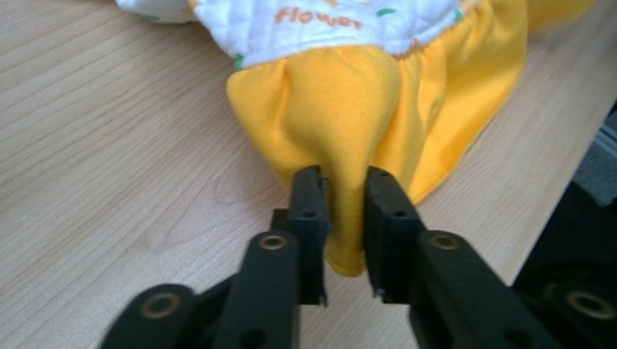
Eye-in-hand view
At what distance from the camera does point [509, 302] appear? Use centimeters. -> Approximately 5 cm.
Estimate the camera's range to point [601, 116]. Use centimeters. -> Approximately 20 cm.
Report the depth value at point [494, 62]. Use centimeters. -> Approximately 18 cm.
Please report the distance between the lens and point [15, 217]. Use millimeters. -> Approximately 131 mm.
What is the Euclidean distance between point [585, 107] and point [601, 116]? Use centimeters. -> Approximately 1 cm.
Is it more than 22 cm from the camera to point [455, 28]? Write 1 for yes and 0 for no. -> 0
